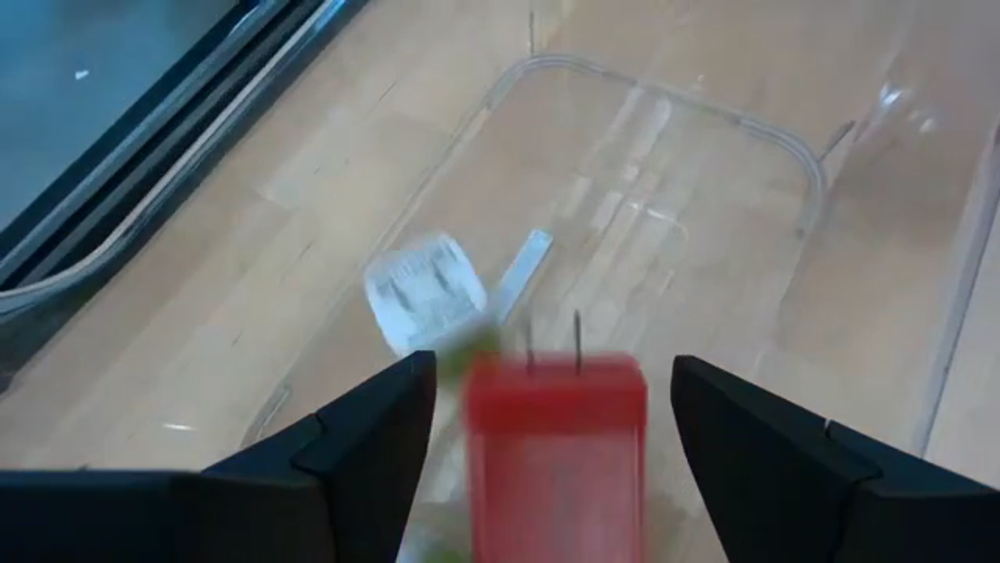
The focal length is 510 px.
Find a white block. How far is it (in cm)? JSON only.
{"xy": [425, 290], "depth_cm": 15.8}
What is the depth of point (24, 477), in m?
0.04
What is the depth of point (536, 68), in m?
0.24
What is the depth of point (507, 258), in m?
0.20
